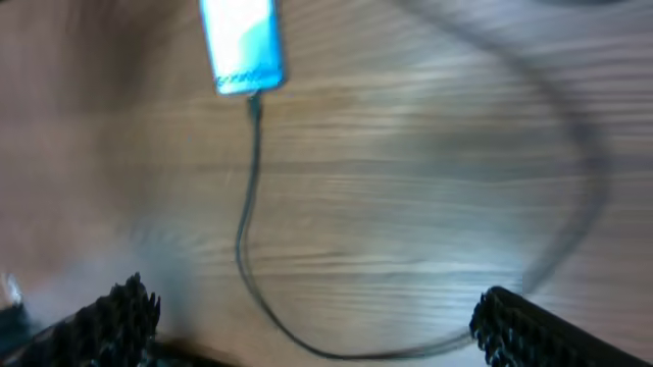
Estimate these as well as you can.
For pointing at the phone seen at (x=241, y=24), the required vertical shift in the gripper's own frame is up.
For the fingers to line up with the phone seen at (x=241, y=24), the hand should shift 7 cm left.
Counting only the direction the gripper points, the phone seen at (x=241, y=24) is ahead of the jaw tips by 25 cm.
